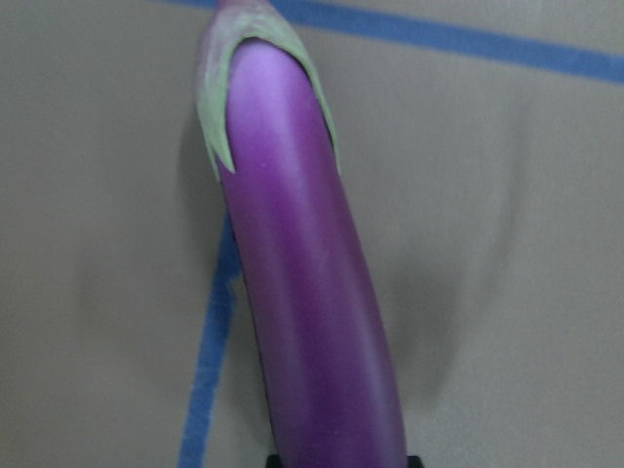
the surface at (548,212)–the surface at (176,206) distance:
14.3cm.
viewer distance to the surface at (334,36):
17.4cm.
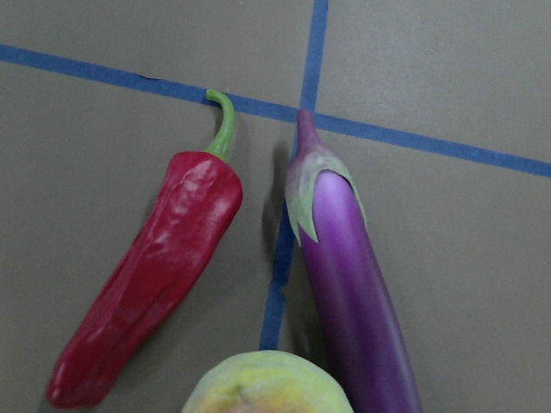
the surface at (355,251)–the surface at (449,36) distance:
17.3cm.
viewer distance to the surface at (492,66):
26.8cm.
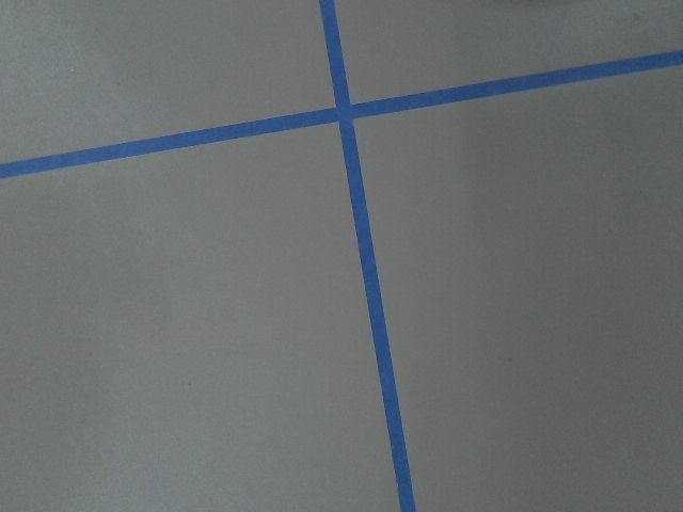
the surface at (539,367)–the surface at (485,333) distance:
4.3cm.
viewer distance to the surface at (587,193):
33.5cm.
